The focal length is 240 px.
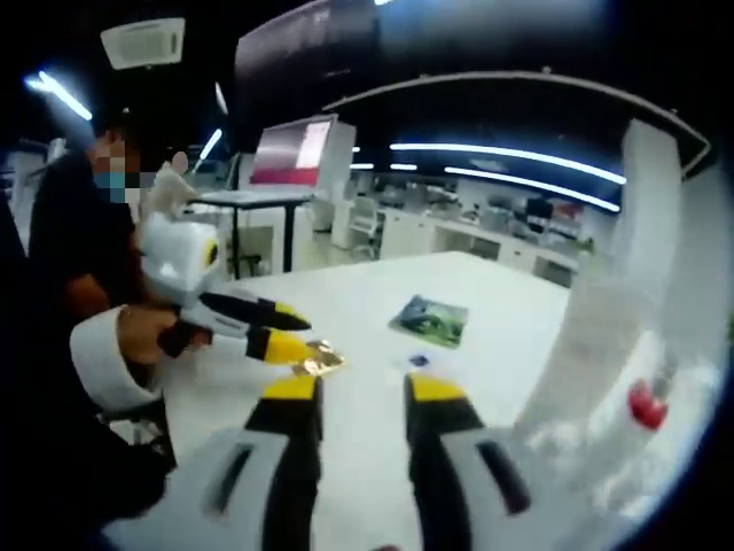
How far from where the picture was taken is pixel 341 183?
4079 mm

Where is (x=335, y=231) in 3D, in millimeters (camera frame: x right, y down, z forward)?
(-503, -686, 3976)

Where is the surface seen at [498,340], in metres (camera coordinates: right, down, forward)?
(0.230, 0.118, 0.360)

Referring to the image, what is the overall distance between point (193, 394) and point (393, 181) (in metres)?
5.351

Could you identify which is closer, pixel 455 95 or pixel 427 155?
pixel 455 95

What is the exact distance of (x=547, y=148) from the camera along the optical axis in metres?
2.896

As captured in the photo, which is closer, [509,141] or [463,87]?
[463,87]

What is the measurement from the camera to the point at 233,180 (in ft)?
3.921

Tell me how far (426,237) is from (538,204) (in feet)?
10.386

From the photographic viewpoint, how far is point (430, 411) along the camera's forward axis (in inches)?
3.07

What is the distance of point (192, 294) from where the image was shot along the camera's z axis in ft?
0.566

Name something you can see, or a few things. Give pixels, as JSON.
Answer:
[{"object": "red-capped bottle", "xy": [648, 408]}, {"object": "gold sachet", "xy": [319, 357]}, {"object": "white cuff", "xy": [109, 355]}]

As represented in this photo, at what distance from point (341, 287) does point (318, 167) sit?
342 millimetres

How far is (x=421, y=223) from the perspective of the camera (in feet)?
9.143

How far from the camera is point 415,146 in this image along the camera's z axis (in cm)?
470.5

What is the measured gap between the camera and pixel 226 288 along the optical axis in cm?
24.3

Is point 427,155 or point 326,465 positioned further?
point 427,155

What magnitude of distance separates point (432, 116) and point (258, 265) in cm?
381.0
